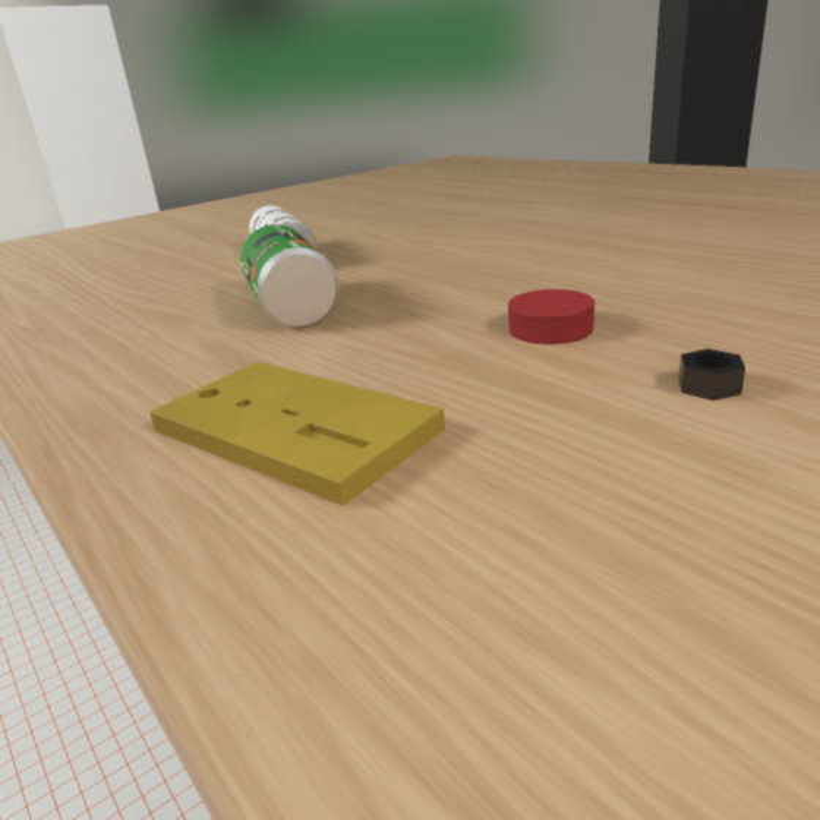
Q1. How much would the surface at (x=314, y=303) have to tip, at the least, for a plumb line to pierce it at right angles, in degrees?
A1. 90

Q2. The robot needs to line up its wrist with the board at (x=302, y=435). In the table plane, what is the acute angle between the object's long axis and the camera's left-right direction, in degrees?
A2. 37

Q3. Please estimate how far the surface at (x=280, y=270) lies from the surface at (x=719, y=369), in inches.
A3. 12.7

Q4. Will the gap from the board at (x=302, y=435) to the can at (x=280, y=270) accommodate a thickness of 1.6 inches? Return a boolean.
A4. true

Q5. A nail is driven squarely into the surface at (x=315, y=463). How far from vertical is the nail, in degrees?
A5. 1

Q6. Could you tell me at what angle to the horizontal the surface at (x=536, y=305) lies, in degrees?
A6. 0

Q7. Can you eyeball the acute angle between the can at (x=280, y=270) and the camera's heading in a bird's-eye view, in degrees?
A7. 17

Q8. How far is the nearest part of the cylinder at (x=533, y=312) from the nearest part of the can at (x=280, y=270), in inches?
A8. 5.5

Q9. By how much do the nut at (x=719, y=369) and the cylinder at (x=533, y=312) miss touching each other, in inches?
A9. 3.4

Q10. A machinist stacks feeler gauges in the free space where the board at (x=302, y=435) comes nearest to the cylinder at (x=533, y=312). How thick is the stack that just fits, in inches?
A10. 5.3

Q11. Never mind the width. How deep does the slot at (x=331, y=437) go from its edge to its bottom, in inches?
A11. 0.2

